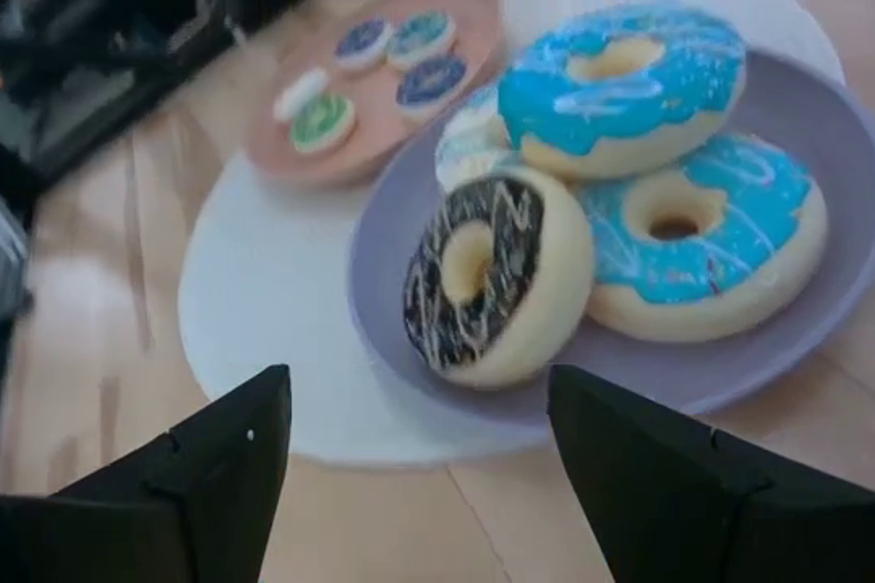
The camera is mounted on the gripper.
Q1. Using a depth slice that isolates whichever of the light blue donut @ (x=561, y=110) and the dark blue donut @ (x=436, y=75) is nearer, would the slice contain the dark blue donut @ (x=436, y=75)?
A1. No

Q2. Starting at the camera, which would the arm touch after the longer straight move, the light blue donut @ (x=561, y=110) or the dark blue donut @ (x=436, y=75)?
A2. The dark blue donut

